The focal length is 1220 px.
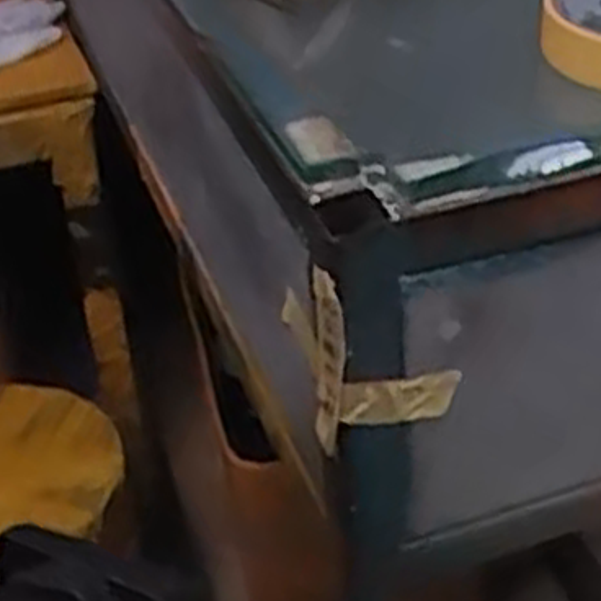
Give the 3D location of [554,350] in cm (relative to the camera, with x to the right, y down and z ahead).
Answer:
(10.0, 2.0, 47.5)

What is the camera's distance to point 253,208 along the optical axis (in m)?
0.509

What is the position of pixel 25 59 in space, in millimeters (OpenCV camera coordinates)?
(-213, -187, 948)

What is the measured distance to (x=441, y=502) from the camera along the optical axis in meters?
0.489

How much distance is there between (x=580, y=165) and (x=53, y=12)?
667mm

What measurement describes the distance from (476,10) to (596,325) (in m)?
0.375

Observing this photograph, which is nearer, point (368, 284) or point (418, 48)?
point (368, 284)

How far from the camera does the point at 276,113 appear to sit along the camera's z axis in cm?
45.3

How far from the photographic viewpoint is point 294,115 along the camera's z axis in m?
0.450

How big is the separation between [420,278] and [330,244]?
3.7cm

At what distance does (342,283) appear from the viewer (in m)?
0.419

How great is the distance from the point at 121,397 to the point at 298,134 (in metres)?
0.661

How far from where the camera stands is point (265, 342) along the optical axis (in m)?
0.552

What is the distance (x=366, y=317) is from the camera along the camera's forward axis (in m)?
0.427

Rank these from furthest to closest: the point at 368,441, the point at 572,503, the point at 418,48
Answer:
1. the point at 418,48
2. the point at 572,503
3. the point at 368,441

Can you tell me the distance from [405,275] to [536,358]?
0.081 m

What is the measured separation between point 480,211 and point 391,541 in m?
0.149

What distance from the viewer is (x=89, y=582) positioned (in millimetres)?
393

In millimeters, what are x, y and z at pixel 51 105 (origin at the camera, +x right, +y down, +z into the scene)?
(-184, -145, 908)

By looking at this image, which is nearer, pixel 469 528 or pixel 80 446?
pixel 469 528

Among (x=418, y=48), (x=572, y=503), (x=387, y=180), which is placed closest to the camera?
(x=387, y=180)

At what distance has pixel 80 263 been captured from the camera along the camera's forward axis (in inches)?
39.19

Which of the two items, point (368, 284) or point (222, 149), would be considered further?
point (222, 149)
